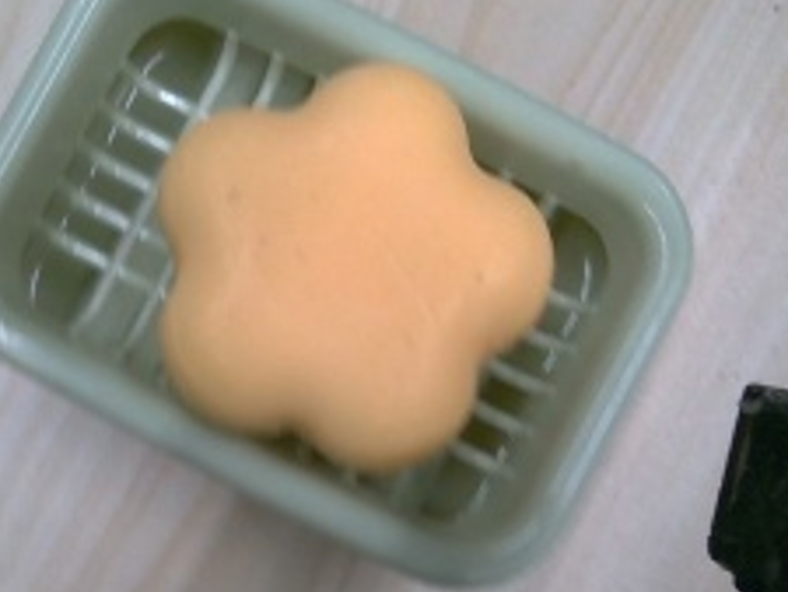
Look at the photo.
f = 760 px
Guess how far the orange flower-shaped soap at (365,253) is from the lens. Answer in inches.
4.6 inches
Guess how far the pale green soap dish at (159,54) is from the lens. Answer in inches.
6.2 inches
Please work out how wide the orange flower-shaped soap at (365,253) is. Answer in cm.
6.3 centimeters
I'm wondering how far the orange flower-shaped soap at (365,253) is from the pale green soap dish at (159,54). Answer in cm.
7.5 centimeters
